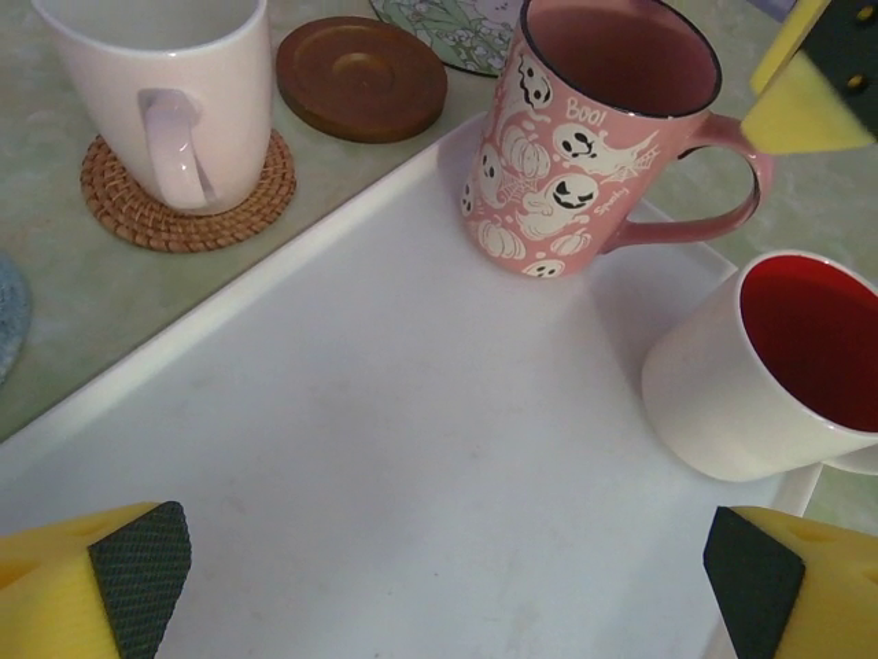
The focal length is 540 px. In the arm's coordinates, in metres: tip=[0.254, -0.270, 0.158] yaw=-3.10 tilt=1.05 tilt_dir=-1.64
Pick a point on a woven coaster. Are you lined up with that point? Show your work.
Woven coaster: at (188, 235)
Going straight down, the gripper lands at: (381, 578)
Error right in the image ≈ -0.108 m
Error up in the image ≈ 0.153 m
Image right, in the arm's axes = (cos(yaw), sin(yaw)) = (cos(-3.10), sin(-3.10)) = (-0.999, -0.042)
Image up, in the arm's axes = (-sin(yaw), cos(yaw)) = (0.042, -0.999)
Move = error right * image right + error up * image up = -0.108 * (-0.999, -0.042) + 0.153 * (0.042, -0.999) = (0.114, -0.148) m
Goal = tip + move = (0.254, -0.270) + (0.114, -0.148) = (0.368, -0.418) m
Distance to move = sqrt(0.114^2 + (-0.148)^2) = 0.187 m
Lined up (within 0.02 m)? 0.187 >= 0.02, so no
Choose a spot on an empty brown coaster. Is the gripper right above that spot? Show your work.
Empty brown coaster: at (361, 76)
Going straight down, the gripper lands at: (381, 578)
Error right in the image ≈ -0.035 m
Error up in the image ≈ 0.295 m
Image right, in the arm's axes = (cos(yaw), sin(yaw)) = (cos(-3.10), sin(-3.10)) = (-0.999, -0.042)
Image up, in the arm's axes = (-sin(yaw), cos(yaw)) = (0.042, -0.999)
Move = error right * image right + error up * image up = -0.035 * (-0.999, -0.042) + 0.295 * (0.042, -0.999) = (0.047, -0.293) m
Goal = tip + move = (0.254, -0.270) + (0.047, -0.293) = (0.301, -0.563) m
Distance to move = sqrt(0.047^2 + (-0.293)^2) = 0.297 m
Lined up (within 0.02 m)? 0.297 >= 0.02, so no
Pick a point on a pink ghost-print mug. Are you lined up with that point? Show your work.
Pink ghost-print mug: at (590, 137)
Going straight down, the gripper lands at: (381, 578)
Error right in the image ≈ 0.063 m
Error up in the image ≈ 0.148 m
Image right, in the arm's axes = (cos(yaw), sin(yaw)) = (cos(-3.10), sin(-3.10)) = (-0.999, -0.042)
Image up, in the arm's axes = (-sin(yaw), cos(yaw)) = (0.042, -0.999)
Move = error right * image right + error up * image up = 0.063 * (-0.999, -0.042) + 0.148 * (0.042, -0.999) = (-0.057, -0.150) m
Goal = tip + move = (0.254, -0.270) + (-0.057, -0.150) = (0.197, -0.420) m
Distance to move = sqrt((-0.057)^2 + (-0.150)^2) = 0.160 m
Lined up (within 0.02 m)? 0.160 >= 0.02, so no
